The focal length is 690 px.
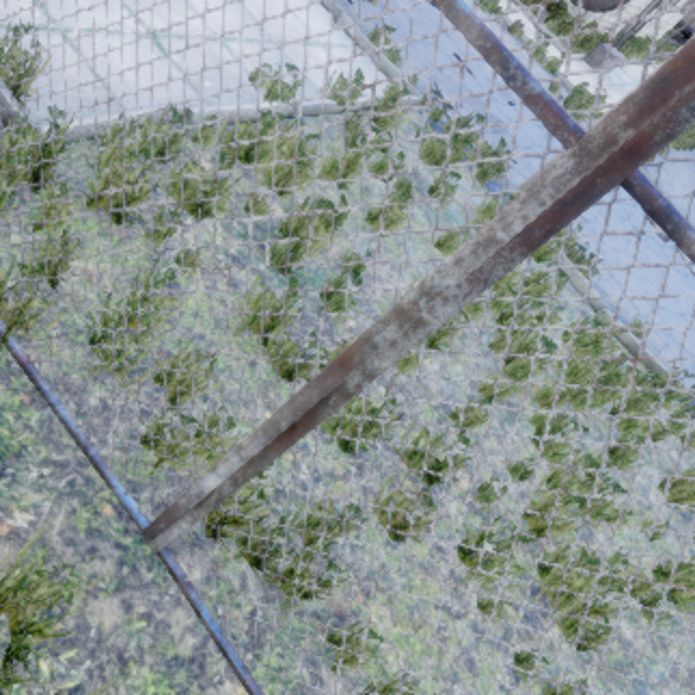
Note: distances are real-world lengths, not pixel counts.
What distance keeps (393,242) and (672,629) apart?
12.5 ft

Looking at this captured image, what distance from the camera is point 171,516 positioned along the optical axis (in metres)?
2.89

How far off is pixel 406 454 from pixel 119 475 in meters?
2.07

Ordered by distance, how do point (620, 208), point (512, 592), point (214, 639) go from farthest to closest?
point (620, 208)
point (512, 592)
point (214, 639)

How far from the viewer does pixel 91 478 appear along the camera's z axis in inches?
120

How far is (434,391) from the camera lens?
5437 millimetres

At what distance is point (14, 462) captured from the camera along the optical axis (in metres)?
2.84

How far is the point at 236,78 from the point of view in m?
6.38

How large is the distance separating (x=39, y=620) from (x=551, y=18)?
21.8 metres

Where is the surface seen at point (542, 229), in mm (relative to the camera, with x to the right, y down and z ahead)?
(481, -300, 1859)

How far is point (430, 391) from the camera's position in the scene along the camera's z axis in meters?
5.40

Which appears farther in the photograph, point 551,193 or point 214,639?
point 214,639

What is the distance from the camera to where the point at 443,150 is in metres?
8.07

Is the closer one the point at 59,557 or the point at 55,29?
the point at 59,557

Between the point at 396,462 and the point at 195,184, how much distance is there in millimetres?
2273

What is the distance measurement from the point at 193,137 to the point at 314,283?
1.47 m

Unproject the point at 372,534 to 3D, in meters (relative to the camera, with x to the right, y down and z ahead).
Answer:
(0.11, 1.09, 4.08)

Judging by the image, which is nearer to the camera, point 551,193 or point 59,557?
point 551,193

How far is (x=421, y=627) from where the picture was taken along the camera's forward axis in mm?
3922

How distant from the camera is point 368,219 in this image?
248 inches

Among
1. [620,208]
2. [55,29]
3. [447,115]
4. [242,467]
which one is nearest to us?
[242,467]

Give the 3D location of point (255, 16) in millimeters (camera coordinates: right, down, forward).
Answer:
(-1058, -3658, 7575)

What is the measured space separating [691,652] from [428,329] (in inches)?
191
